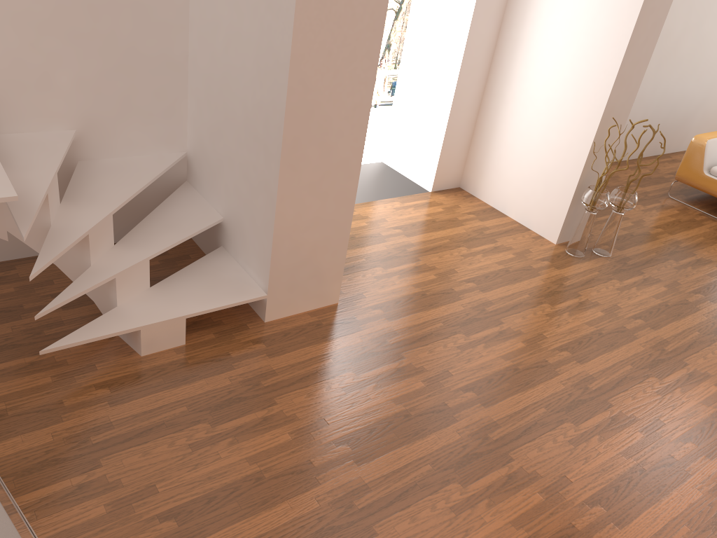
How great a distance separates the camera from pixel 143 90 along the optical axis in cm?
356

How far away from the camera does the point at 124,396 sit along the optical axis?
9.28 ft

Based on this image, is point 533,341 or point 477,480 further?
point 533,341

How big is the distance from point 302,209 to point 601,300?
228cm

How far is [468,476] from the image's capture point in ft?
8.98

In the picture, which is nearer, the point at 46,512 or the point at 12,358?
the point at 46,512

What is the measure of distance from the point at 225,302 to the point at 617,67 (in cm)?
308

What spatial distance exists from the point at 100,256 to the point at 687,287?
13.3 ft

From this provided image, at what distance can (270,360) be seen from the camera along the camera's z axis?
3.20 meters

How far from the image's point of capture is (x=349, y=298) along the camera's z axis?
381 centimetres

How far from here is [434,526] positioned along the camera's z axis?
2.49m

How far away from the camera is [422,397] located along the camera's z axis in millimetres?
3136

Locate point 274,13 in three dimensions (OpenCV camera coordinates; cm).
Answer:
(-37, -114, 277)

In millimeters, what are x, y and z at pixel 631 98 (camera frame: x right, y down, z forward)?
(1980, -1238, 4509)

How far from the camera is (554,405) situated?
3.24m

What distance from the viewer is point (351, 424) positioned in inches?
114

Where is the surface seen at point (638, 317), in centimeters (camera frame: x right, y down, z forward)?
(187, 33, 415)

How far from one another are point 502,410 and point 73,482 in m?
1.98

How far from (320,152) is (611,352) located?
214cm

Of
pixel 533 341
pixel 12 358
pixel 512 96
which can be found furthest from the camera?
pixel 512 96

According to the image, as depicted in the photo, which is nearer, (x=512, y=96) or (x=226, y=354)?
(x=226, y=354)

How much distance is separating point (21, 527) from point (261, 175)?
6.78 feet

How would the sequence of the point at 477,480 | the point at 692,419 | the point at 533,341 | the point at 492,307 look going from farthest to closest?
the point at 492,307 > the point at 533,341 > the point at 692,419 > the point at 477,480
